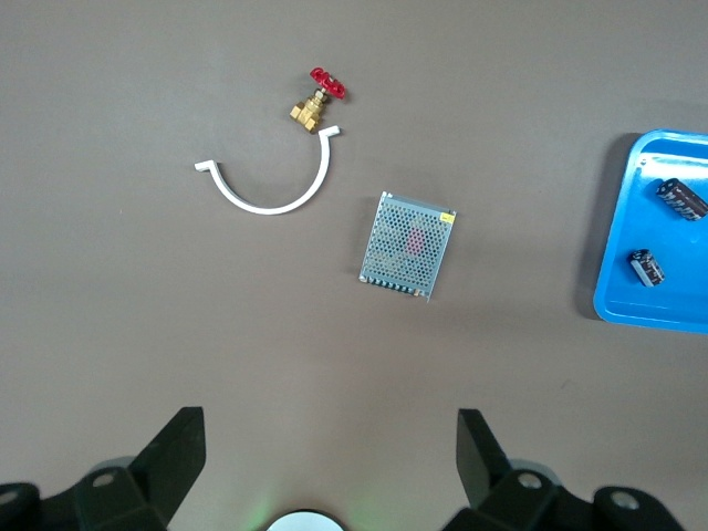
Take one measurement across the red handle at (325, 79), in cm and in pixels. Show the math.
Real size ~ 5.0 cm
Opposite edges: (312, 69), (344, 95)
Size in pixels = sqrt((344 - 312)**2 + (95 - 69)**2) = 41 px
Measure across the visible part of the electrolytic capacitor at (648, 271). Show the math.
Real size ~ 5.4 cm
Opposite edges: (636, 251), (657, 284)
Size in pixels = sqrt((657 - 636)**2 + (284 - 251)**2) = 39 px
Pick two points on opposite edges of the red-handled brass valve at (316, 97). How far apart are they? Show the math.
Real size ~ 6.9 cm
Opposite edges: (297, 121), (332, 78)
Size in pixels = sqrt((332 - 297)**2 + (121 - 78)**2) = 55 px
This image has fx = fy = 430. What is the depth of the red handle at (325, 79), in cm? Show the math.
Distance from the camera = focal length * real size / size in pixels = 430 * 5.0 / 41 = 52.4 cm
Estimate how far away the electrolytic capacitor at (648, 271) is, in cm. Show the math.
Distance from the camera = focal length * real size / size in pixels = 430 * 5.4 / 39 = 59.5 cm
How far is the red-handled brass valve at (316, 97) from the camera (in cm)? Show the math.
Distance from the camera = focal length * real size / size in pixels = 430 * 6.9 / 55 = 53.9 cm
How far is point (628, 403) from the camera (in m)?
0.659
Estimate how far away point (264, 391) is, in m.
0.661
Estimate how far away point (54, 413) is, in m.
0.672
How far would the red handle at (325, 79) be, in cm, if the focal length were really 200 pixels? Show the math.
Distance from the camera = focal length * real size / size in pixels = 200 * 5.0 / 41 = 24.4 cm
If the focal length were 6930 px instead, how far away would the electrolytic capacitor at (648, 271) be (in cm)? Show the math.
Distance from the camera = focal length * real size / size in pixels = 6930 * 5.4 / 39 = 959.5 cm
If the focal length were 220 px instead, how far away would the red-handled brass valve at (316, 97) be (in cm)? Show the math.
Distance from the camera = focal length * real size / size in pixels = 220 * 6.9 / 55 = 27.6 cm
